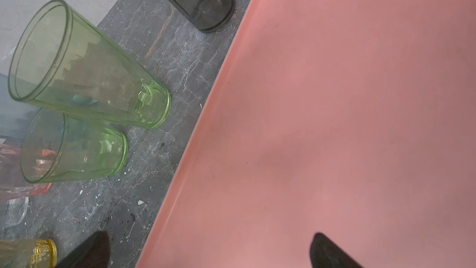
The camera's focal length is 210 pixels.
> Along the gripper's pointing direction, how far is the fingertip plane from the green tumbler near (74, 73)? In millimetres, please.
97 millimetres
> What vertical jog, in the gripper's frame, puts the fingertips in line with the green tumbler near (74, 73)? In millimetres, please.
Up by 49 millimetres
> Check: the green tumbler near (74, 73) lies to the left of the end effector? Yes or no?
Yes
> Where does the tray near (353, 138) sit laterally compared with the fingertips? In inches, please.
Right by 4.7 inches
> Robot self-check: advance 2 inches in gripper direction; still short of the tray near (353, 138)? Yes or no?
Yes
